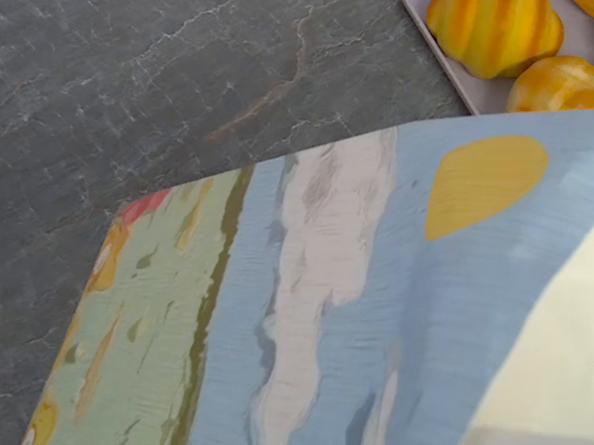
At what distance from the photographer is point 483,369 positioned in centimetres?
9.1

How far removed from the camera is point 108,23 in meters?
0.453

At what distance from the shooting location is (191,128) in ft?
1.373

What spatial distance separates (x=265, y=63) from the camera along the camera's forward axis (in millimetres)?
429

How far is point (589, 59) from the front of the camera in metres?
0.396

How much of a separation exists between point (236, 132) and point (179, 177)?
46mm

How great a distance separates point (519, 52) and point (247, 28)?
194 millimetres

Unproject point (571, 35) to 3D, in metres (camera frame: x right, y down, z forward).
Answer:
(0.199, -0.126, 0.403)

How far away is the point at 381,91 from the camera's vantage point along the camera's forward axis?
1.350ft

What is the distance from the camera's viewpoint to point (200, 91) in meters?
0.427

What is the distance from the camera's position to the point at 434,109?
403mm

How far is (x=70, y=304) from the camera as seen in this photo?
38.8cm

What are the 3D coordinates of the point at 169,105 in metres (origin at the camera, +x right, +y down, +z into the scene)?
(-0.084, -0.076, 0.426)

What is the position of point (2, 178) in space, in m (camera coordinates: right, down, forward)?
(-0.187, -0.029, 0.422)
